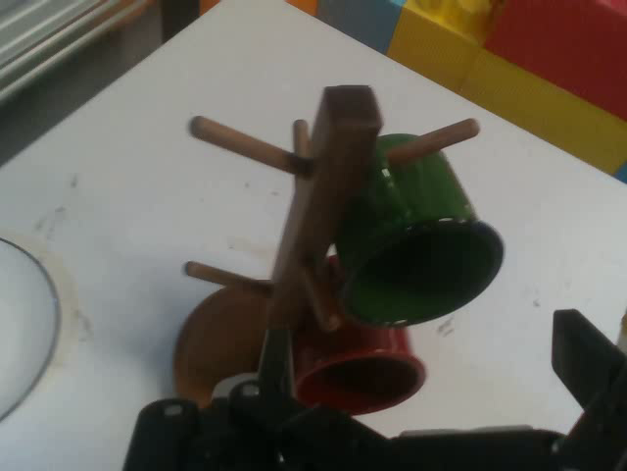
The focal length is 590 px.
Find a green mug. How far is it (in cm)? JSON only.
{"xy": [416, 252], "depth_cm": 36.3}
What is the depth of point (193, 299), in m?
0.529
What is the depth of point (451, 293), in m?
0.347
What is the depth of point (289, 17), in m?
0.771
